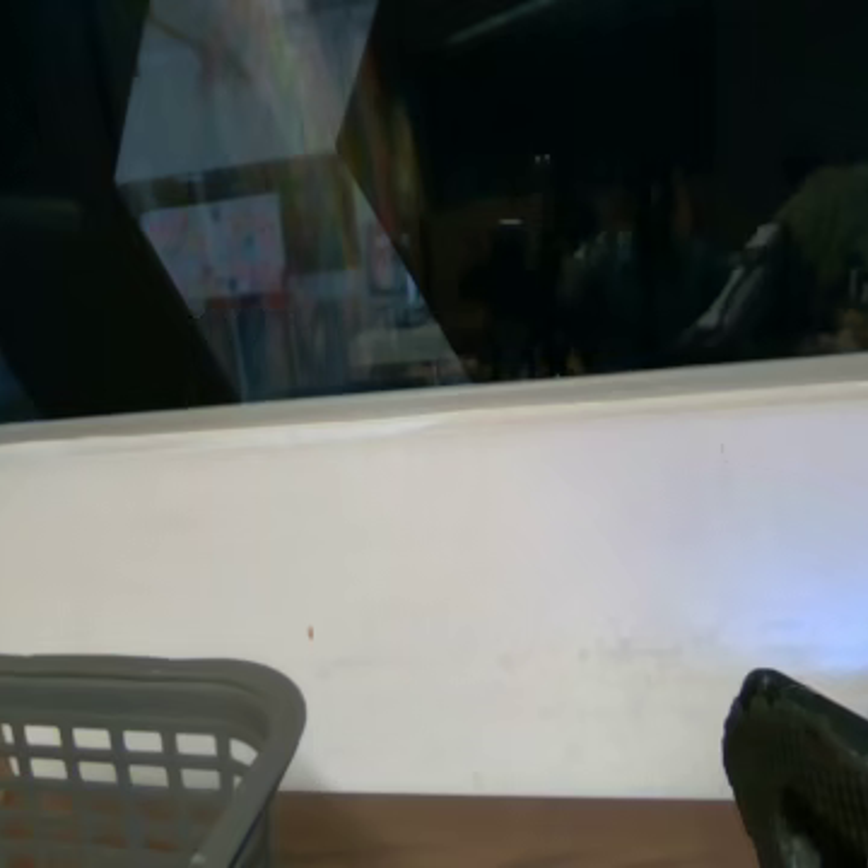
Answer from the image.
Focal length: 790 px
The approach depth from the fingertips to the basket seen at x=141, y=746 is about 26.1 cm.
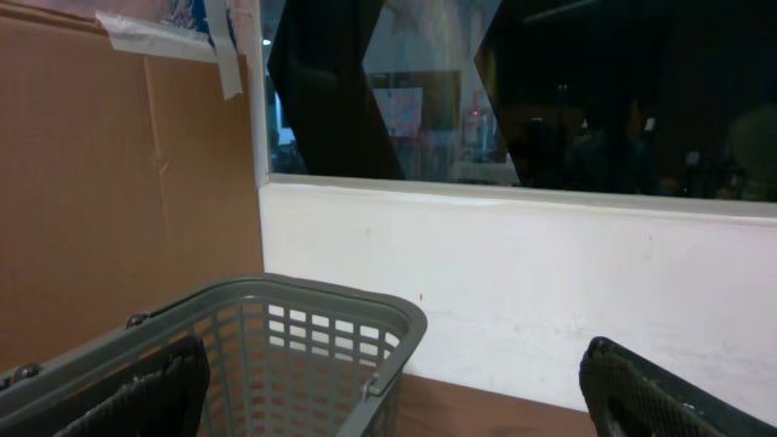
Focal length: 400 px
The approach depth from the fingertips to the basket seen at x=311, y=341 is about 31.9 cm.
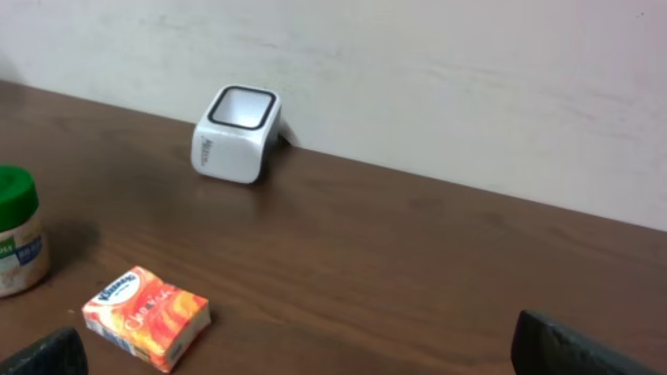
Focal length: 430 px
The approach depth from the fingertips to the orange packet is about 15.3 cm.
